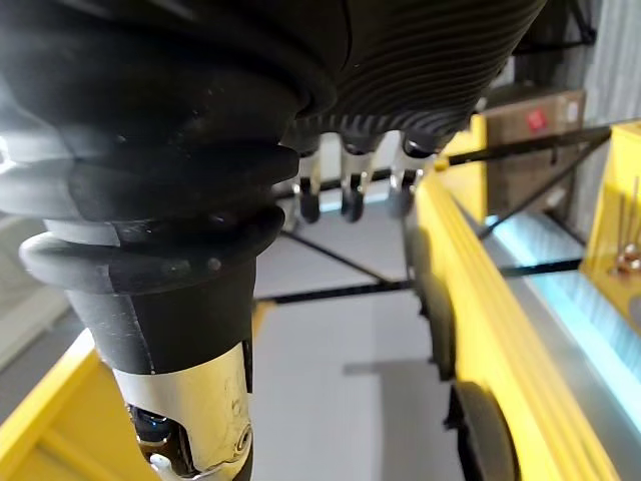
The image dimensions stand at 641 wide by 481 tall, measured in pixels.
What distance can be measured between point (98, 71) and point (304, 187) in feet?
0.381

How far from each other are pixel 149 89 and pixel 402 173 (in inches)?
4.73

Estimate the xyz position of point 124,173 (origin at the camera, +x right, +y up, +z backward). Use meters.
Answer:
(-0.029, 0.012, -0.046)

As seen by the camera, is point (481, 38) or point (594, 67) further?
point (594, 67)

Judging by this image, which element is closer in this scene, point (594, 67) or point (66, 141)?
point (66, 141)

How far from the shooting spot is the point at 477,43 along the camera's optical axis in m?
0.064

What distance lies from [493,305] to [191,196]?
464 mm

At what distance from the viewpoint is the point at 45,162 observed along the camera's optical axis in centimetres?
4.6

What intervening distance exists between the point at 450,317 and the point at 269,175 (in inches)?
23.77

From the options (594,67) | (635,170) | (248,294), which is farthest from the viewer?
(594,67)

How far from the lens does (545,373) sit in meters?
0.328

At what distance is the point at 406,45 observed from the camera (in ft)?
0.206

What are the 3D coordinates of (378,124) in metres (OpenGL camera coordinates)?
(0.019, 0.038, -0.091)

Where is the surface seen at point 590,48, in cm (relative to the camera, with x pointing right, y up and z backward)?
(98.2, 72.4, -103.8)

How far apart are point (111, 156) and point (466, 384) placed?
1.552 ft

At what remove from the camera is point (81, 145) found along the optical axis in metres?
0.045

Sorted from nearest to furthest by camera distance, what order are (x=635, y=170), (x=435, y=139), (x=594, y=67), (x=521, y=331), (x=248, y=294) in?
(x=248, y=294), (x=435, y=139), (x=521, y=331), (x=635, y=170), (x=594, y=67)

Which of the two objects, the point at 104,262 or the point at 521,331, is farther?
the point at 521,331

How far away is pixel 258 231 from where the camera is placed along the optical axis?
0.205 ft

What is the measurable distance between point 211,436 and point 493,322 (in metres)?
0.417

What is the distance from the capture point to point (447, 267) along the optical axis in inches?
23.29

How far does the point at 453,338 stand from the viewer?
1.978 ft

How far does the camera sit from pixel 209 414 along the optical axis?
0.070 metres
